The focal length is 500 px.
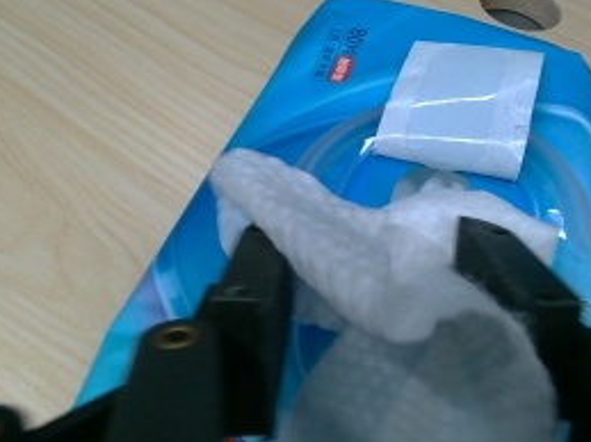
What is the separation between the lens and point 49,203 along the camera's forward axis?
20.1 cm

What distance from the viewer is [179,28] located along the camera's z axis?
0.27m

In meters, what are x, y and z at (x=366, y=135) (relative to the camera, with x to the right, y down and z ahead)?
(0.020, -0.024, 0.138)

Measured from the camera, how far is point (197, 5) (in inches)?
10.95

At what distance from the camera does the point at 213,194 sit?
0.394 ft

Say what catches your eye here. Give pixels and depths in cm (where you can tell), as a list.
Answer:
- white sticker (462,105): 13.2 cm
- white wipe (377,251)

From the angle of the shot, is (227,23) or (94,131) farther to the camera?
(227,23)

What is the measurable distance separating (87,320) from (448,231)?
0.437ft

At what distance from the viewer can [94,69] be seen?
9.68 inches

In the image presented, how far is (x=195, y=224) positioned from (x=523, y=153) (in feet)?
0.28

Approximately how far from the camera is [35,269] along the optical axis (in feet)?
0.61

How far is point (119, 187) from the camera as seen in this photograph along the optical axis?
0.21 metres

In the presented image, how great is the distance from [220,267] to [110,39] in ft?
0.64

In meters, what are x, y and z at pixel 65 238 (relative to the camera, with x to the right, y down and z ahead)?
(-0.087, 0.006, 0.193)

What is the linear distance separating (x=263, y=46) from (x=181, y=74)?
0.05 metres

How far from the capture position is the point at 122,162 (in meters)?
0.21

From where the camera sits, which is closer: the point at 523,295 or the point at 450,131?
the point at 523,295

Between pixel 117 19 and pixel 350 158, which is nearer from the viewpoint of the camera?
pixel 350 158
